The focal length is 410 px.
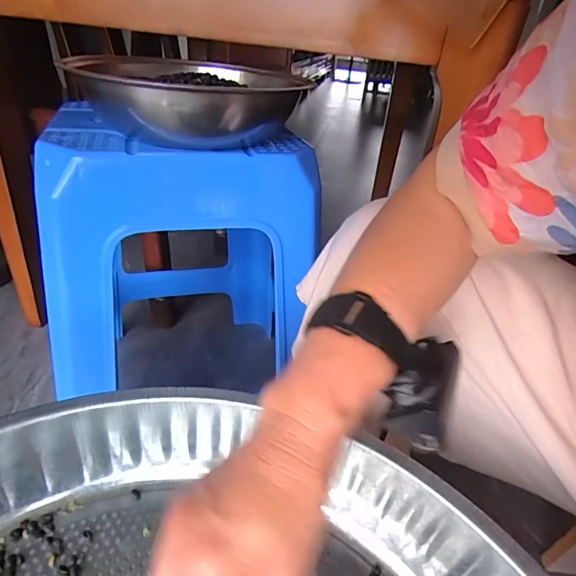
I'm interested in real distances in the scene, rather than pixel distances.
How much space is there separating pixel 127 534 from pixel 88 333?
9.91 inches

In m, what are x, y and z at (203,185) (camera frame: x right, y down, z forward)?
(-0.093, -0.113, 0.454)

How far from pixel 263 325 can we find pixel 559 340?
0.672m

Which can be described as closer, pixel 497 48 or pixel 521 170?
pixel 521 170

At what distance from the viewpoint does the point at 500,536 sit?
0.249m

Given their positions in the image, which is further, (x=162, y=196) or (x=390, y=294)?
(x=162, y=196)

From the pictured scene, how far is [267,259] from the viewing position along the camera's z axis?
2.627 feet

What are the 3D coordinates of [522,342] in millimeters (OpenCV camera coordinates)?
(176, 41, 308)

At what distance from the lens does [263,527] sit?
178mm

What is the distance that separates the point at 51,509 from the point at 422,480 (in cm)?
26.4

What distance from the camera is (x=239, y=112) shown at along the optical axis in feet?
1.303

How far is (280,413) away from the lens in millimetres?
211

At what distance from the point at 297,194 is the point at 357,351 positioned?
12.59 inches

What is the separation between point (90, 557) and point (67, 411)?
98 millimetres

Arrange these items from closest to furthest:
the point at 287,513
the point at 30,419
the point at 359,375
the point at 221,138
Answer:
the point at 287,513 < the point at 359,375 < the point at 30,419 < the point at 221,138

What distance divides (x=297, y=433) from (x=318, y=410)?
1.5cm

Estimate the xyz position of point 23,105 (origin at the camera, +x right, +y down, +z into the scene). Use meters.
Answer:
(-0.479, -0.330, 0.744)

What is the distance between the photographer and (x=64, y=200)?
1.332 ft

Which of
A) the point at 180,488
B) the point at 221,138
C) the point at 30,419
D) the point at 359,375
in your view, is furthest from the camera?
the point at 221,138

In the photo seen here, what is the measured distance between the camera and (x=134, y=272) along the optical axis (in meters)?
0.789

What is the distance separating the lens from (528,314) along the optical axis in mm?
309

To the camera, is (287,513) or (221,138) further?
(221,138)

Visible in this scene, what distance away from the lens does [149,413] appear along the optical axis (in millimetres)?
318
